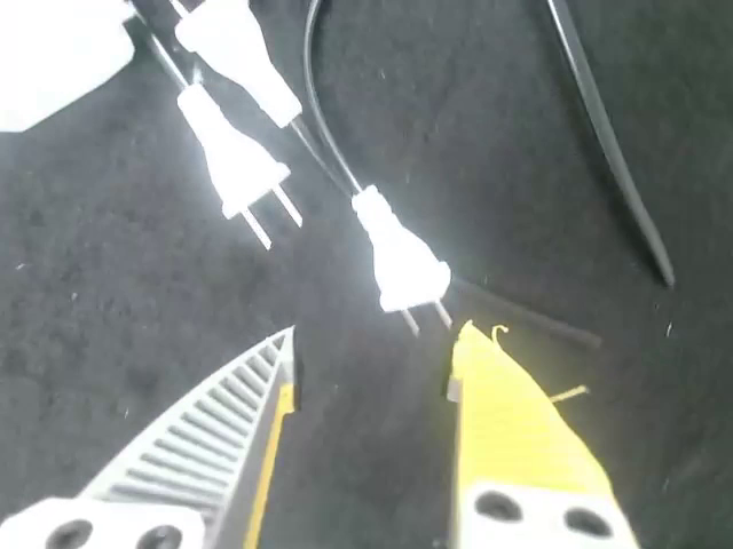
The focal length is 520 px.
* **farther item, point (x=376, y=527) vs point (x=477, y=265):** Point (x=376, y=527)
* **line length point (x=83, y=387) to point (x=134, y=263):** 53 millimetres
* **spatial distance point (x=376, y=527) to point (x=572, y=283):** 116 millimetres
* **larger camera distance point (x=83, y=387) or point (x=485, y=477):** Point (x=83, y=387)
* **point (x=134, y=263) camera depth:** 170 millimetres
